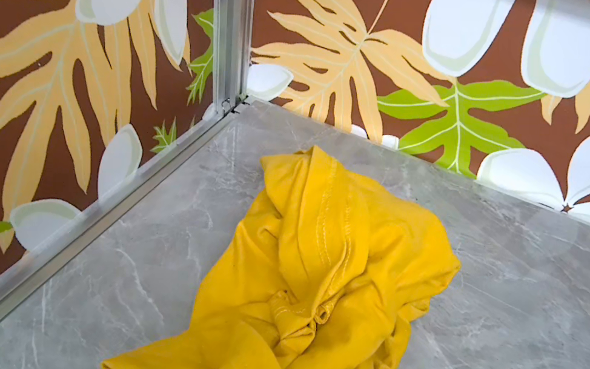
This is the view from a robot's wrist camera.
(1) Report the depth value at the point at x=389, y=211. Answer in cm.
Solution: 29.1
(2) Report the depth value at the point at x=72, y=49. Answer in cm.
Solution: 36.0
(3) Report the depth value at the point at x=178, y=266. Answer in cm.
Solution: 33.9
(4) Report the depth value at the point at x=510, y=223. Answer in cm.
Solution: 45.1
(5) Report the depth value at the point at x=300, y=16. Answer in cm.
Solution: 54.7
